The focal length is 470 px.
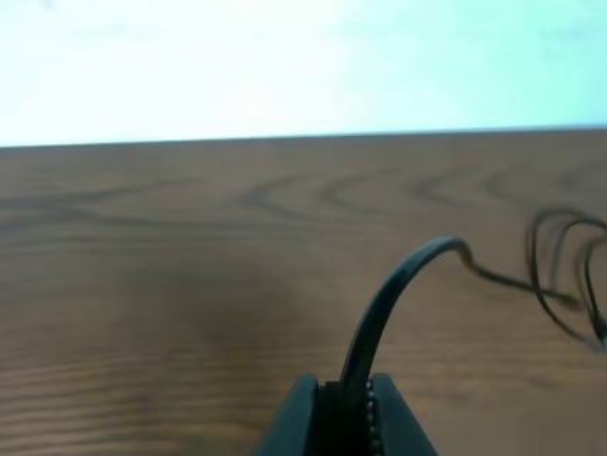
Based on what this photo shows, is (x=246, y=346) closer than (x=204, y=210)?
Yes

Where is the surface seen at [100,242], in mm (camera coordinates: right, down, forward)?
(-202, 15, 483)

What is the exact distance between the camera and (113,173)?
54.1cm

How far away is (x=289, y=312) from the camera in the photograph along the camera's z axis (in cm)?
44.3

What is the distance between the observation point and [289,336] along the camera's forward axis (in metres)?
0.428

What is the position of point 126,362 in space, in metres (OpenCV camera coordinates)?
(-0.151, 0.115, 0.409)

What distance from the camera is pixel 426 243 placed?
491 mm

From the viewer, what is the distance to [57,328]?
426 mm

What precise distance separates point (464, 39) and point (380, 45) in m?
0.097

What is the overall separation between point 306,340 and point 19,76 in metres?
0.389

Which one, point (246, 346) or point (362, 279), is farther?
point (362, 279)

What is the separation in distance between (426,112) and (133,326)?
420mm

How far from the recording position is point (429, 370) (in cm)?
41.2

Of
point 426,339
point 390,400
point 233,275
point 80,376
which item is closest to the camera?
point 390,400

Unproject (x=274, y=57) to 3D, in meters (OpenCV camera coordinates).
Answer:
(-0.029, -0.182, 0.503)

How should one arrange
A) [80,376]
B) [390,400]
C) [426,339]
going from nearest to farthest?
[390,400], [80,376], [426,339]

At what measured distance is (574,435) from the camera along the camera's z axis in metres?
0.380

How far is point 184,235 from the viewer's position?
49.3cm

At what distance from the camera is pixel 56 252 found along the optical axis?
474mm

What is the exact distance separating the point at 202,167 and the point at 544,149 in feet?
1.478

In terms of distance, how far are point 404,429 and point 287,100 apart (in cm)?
51.4

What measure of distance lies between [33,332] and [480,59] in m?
0.539
